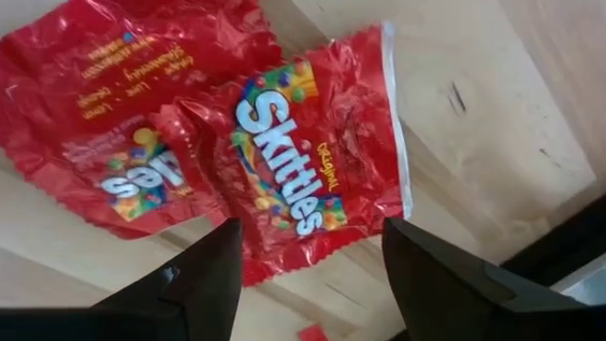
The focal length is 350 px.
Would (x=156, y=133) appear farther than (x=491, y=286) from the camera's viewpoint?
Yes

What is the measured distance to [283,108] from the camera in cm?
10.2

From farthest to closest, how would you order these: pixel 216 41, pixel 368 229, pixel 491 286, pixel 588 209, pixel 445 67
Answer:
1. pixel 588 209
2. pixel 368 229
3. pixel 445 67
4. pixel 216 41
5. pixel 491 286

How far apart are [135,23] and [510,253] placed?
0.611ft

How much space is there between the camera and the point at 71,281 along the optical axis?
0.136m

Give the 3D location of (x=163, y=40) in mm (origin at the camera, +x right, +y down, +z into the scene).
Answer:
(-37, -34, 92)

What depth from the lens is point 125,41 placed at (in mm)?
90

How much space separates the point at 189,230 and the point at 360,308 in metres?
0.097

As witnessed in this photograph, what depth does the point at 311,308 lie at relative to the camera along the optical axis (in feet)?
0.560

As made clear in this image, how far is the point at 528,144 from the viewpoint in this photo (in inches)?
5.54

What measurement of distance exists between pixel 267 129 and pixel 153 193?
45 millimetres

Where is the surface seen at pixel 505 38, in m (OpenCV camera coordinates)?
(0.066, -0.043, 0.116)

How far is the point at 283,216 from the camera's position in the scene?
0.402 ft

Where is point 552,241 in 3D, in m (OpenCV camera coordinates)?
(0.119, 0.034, 0.170)

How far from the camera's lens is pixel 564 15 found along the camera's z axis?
0.379 ft

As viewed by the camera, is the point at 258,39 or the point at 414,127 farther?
the point at 414,127

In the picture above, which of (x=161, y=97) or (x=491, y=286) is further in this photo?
(x=161, y=97)

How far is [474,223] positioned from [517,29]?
0.082m

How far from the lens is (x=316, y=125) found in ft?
0.357

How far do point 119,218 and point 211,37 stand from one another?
70mm

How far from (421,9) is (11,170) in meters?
0.139

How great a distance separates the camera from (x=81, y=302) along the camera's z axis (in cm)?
14.3

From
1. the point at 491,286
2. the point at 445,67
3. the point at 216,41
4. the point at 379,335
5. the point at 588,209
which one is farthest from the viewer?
the point at 379,335
